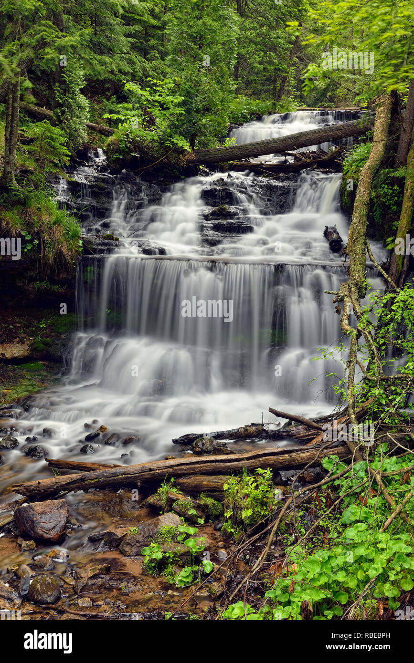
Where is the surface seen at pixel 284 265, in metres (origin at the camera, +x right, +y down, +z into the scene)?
(1.72, -1.46, 9.18)

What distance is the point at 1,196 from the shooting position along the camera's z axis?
9.25 metres

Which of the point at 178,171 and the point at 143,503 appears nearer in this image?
the point at 143,503

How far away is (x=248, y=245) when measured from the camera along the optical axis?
11156mm

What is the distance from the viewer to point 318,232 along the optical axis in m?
11.5

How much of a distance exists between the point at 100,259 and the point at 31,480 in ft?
18.9

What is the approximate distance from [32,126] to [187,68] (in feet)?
19.7

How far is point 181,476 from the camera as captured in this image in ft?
16.2

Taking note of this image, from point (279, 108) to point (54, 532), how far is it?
24.6m

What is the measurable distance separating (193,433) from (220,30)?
14948 millimetres

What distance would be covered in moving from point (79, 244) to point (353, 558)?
895 cm

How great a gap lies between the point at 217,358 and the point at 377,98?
6670 millimetres

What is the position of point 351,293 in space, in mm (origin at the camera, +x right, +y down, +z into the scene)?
(1871, -499, 5371)

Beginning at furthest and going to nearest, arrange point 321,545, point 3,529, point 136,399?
point 136,399, point 3,529, point 321,545

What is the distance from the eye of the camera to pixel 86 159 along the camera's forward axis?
44.8 feet

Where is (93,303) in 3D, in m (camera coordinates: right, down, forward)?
(-2.75, -0.69, 10.06)

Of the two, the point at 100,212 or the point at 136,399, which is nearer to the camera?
the point at 136,399

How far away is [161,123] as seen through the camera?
44.6ft

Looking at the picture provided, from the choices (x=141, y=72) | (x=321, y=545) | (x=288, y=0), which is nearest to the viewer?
(x=321, y=545)

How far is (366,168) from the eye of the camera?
7.67 metres

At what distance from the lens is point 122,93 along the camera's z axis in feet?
58.0

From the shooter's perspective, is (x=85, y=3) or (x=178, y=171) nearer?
(x=85, y=3)

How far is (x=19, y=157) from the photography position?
407 inches
